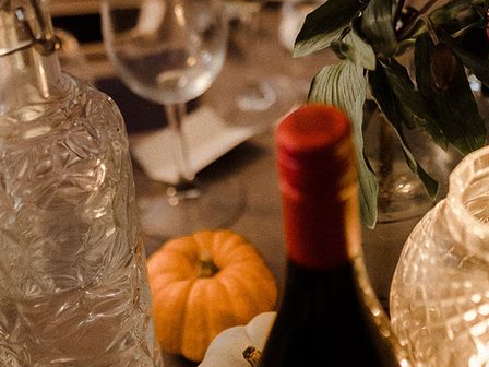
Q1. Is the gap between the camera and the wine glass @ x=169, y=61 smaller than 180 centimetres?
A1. Yes

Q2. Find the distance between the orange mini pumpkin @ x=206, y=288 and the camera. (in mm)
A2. 796

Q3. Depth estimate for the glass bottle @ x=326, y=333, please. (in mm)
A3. 636

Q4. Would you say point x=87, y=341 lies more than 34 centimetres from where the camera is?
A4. Yes

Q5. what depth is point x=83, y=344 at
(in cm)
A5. 71.4

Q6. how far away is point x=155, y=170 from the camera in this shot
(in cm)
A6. 95.4

